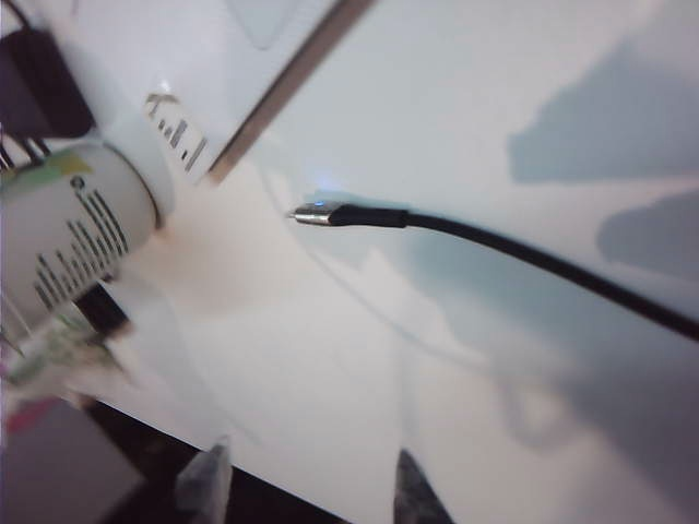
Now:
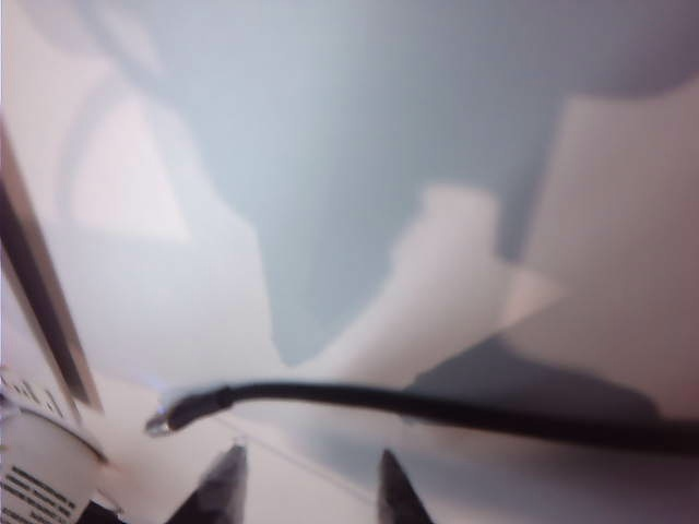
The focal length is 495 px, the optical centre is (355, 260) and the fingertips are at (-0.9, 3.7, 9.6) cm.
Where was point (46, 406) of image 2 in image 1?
[179, 154]
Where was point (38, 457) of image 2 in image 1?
[116, 193]
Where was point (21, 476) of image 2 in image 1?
[99, 202]
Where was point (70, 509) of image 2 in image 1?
[123, 250]
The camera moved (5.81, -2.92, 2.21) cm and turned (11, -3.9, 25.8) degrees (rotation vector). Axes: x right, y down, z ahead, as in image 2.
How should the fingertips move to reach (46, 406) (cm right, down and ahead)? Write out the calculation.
Match in image 1: (179, 154)
Lens distortion: small
Corrected for the turn = (179, 154) rotated by (-11, 3.9, -25.8) degrees = (209, 325)
Shift in x = 209 − 46 = 163 px
Pixels from centre = 209 − 355 = -146 px
Depth = (focal length × move right − pixels from centre × move ahead) ÷ shift = (495 × 5.81 − (-146) × 2.21) ÷ 163 = (2875.95 − (-322.66)) ÷ 163 = 3198.61 ÷ 163 = 19.6 cm
Right of the camera = (x − centre x) × depth ÷ focal length = (46 − 355) × 19.6 ÷ 495 = -12.2 cm
Down from the camera = (y − centre y) × depth ÷ focal length = (406 − 260) × 19.6 ÷ 495 = 5.8 cm
From the fingertips = (right, down, depth) − fingertips = (-12.2, 5.8, 19.6) − (-0.9, 3.7, 9.6) = (-11.3, 2.1, 10.0) cm
Is that point where the fingertips would close? no
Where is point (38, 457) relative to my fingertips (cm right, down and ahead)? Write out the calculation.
Match in image 1: (116, 193)
Lens distortion: small
Corrected for the turn = (116, 193) rotated by (-11, 3.9, -25.8) degrees = (168, 387)
Shift in x = 168 − 38 = 130 px
Pixels from centre = 168 − 355 = -187 px
Depth = (focal length × move right − pixels from centre × move ahead) ÷ shift = (495 × 5.81 − (-187) × 2.21) ÷ 130 = (2875.95 − (-413.27)) ÷ 130 = 3289.22 ÷ 130 = 25.3 cm
Right of the camera = (x − centre x) × depth ÷ focal length = (38 − 355) × 25.3 ÷ 495 = -16.2 cm
Down from the camera = (y − centre y) × depth ÷ focal length = (457 − 260) × 25.3 ÷ 495 = 10.1 cm
From the fingertips = (right, down, depth) − fingertips = (-16.2, 10.1, 25.3) − (-0.9, 3.7, 9.6) = (-15.3, 6.4, 15.7) cm
Is that point where the fingertips would close? no
